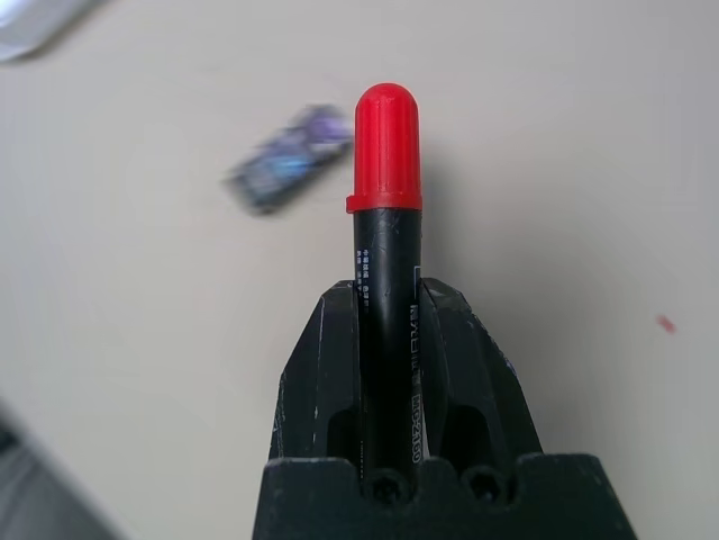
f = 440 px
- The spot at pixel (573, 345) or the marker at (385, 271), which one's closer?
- the marker at (385, 271)
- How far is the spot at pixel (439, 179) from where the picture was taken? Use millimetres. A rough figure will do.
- 170mm
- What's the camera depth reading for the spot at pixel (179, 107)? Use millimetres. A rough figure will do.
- 168mm
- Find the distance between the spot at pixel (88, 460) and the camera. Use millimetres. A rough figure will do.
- 162mm
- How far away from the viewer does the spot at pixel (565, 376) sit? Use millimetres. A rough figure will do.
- 169mm
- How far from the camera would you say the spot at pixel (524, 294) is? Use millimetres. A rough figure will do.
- 168mm
